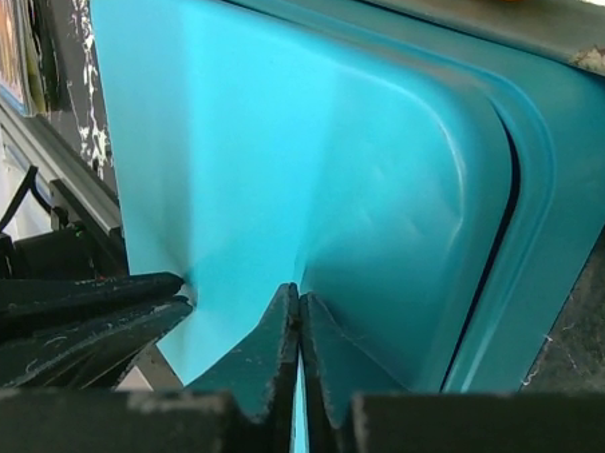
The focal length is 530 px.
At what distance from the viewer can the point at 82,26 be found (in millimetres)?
402

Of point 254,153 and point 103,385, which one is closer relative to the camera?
point 254,153

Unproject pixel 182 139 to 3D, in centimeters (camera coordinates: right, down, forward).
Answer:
(-4.2, -3.0, 18.3)

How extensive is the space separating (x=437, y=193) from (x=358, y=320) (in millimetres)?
44

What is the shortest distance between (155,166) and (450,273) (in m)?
0.139

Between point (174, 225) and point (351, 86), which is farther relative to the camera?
point (174, 225)

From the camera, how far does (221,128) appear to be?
16.0 centimetres

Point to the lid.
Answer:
(315, 144)

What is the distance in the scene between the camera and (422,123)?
10.1 cm

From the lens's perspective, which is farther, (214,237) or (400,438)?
(214,237)

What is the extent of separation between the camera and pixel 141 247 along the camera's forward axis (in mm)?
251

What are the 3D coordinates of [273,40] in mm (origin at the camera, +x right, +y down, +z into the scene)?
(-7, -46, 129)

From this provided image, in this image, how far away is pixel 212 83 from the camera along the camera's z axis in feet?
0.515

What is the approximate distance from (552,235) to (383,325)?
44mm

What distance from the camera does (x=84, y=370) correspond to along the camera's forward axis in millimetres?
204

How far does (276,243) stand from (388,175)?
0.053 m

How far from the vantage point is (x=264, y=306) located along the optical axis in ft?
0.561

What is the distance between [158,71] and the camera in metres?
0.181
